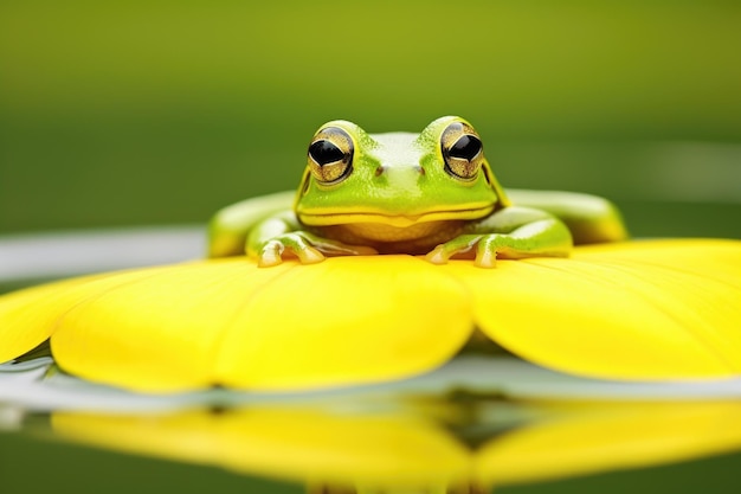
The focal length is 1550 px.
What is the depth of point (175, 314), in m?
0.143
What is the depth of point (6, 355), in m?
0.153
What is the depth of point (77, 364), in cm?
14.4
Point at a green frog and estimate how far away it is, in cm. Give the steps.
Location: (407, 205)
Endpoints: (223, 209), (613, 205)
Apparent size = sqrt((613 - 223)**2 + (209 - 205)**2) = 390 px
Physical size ~ 4.0 cm
Depth = focal length * physical size / apparent size = 1550 * 4.0 / 390 = 15.9 cm
